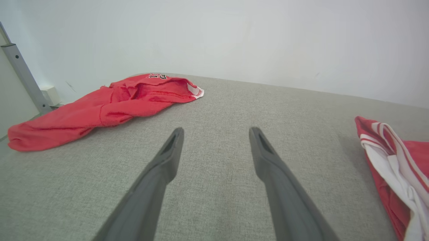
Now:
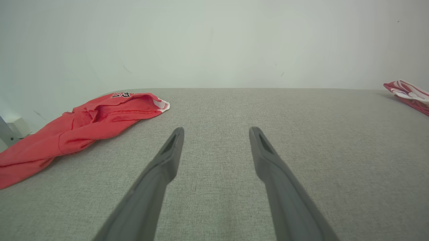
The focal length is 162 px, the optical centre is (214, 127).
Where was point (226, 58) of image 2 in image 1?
[260, 53]
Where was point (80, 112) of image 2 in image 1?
[119, 88]
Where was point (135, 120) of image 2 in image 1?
[171, 103]
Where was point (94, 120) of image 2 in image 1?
[132, 97]
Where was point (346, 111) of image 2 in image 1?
[387, 124]
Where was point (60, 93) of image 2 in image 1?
[92, 69]
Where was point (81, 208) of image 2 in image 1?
[118, 180]
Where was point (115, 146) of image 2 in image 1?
[150, 125]
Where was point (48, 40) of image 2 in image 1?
[88, 15]
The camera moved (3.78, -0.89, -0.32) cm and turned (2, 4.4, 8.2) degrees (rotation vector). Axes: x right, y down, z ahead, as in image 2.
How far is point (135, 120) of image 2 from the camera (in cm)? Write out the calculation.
Match in image 1: (171, 103)
Lens distortion: small
Corrected for the turn = (171, 103) rotated by (-2, -4.4, -8.2) degrees = (155, 116)
Shift in x = 155 − 135 = 20 px
Pixels from centre = 155 − 214 = -59 px
Depth = (focal length × move right − pixels from centre × move ahead) / shift = (162 × 3.78 − (-59) × (-0.32)) / 20 = (612.36 − 18.88) / 20 = 593.48 / 20 = 29.7 cm
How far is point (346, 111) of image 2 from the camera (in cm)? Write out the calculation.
Match in image 1: (387, 124)
Lens distortion: too large to triangulate
Depth by eye ≈ 33.8 cm
